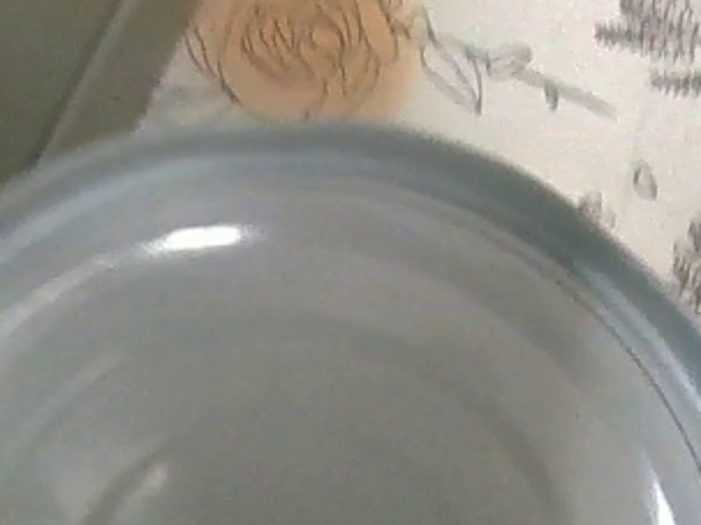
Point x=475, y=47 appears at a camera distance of 13.3cm.
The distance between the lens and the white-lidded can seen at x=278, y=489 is 6.8cm.
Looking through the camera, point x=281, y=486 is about 6.8cm away.
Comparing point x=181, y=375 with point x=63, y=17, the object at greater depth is point x=63, y=17.
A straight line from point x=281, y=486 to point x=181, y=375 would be 1.2cm long.
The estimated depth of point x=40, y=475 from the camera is 6.6cm.
